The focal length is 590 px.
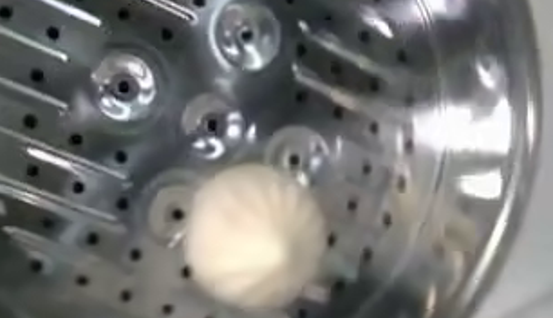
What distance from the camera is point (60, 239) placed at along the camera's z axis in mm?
301

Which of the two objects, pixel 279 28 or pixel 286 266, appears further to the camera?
pixel 279 28

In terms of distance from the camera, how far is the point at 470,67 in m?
0.335

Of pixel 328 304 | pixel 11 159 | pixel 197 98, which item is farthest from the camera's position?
pixel 328 304

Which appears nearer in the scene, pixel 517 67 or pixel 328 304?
pixel 517 67

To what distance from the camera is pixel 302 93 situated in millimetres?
339

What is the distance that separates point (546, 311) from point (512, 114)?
0.342m

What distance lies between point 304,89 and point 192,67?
6.5 cm

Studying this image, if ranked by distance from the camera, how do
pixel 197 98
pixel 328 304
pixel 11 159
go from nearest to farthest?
pixel 11 159, pixel 197 98, pixel 328 304

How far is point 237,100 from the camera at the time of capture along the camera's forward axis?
1.071ft

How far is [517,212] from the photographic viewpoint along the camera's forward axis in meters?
0.308

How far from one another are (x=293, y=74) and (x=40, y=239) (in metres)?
0.163

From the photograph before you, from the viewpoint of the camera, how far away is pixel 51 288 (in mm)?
300

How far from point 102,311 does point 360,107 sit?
185 mm

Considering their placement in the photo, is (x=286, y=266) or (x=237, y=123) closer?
(x=286, y=266)

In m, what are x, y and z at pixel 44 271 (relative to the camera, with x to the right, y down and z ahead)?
(-0.123, 0.059, 0.299)

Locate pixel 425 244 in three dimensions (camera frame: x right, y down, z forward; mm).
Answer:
(85, 50, 349)

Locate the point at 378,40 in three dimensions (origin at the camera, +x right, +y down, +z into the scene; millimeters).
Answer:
(57, -67, 350)

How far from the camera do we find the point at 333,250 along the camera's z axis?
35.3 centimetres

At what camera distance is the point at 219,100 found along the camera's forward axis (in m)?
0.323

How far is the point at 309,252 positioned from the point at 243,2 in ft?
0.449

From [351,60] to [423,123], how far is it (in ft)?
0.193

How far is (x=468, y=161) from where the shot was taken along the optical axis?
34.2 centimetres
